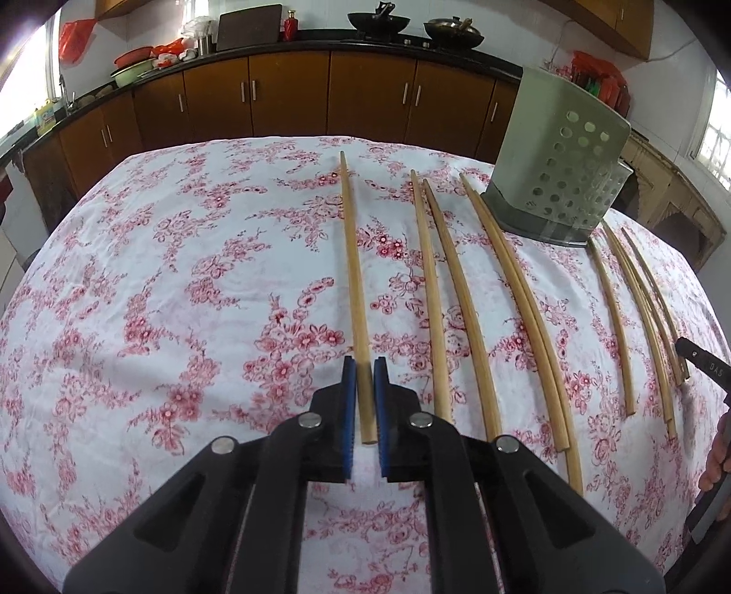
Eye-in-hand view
Q1. Pixel 437,110 vs the red-flowered tablecloth @ 137,274: is the first one nearer the camera?
[A] No [B] Yes
A1. A

Q2. distance pixel 498,116 and the red-flowered tablecloth @ 137,274
[A] 148.9 cm [B] 16.3 cm [C] 71.2 cm [D] 34.0 cm
A2. A

Q3. What is the distance between the camera and the pale green perforated utensil holder @ 560,156?
[A] 15.5 cm [B] 30.3 cm
A3. A

